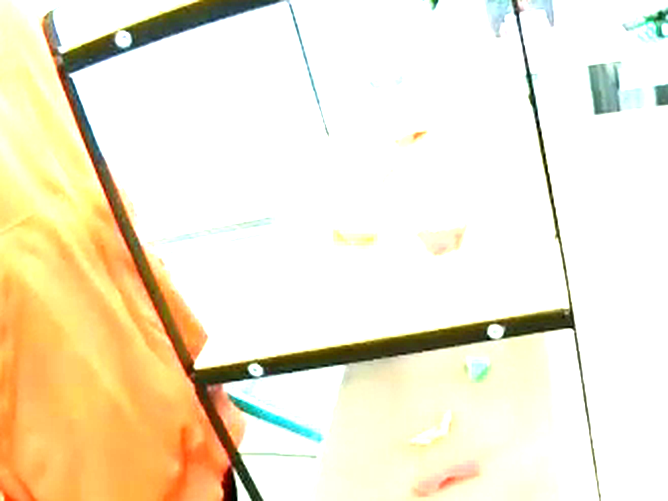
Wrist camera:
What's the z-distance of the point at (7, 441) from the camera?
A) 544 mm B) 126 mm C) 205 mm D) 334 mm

A)

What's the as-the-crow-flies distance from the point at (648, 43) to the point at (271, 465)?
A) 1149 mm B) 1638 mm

B)

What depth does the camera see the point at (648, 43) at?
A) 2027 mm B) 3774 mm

A)

